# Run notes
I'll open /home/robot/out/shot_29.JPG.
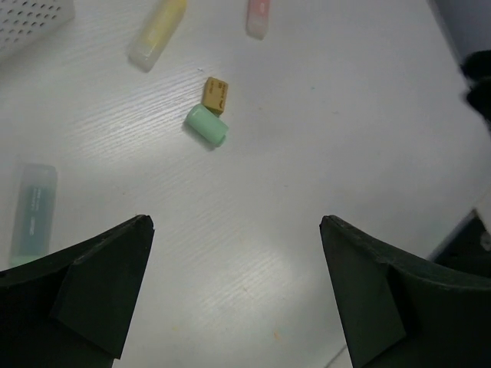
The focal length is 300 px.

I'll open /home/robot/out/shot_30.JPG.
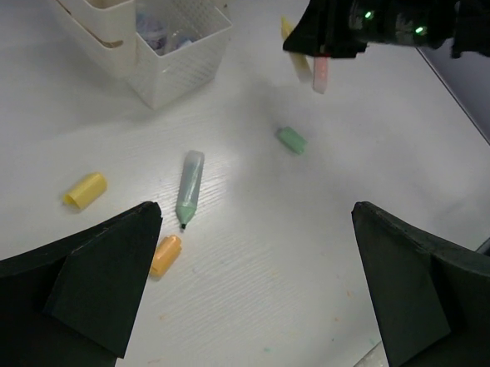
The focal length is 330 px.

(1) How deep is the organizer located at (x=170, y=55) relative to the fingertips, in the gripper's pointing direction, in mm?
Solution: 247 mm
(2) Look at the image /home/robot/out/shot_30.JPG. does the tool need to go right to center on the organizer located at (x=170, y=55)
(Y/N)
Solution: N
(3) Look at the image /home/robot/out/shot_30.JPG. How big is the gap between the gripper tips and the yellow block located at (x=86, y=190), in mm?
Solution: 274 mm
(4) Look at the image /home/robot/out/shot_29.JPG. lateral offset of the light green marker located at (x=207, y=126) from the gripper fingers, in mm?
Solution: left by 33 mm
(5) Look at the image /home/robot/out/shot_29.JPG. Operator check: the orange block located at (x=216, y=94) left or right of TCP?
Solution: left
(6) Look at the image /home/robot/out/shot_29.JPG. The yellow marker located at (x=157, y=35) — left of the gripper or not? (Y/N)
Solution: Y
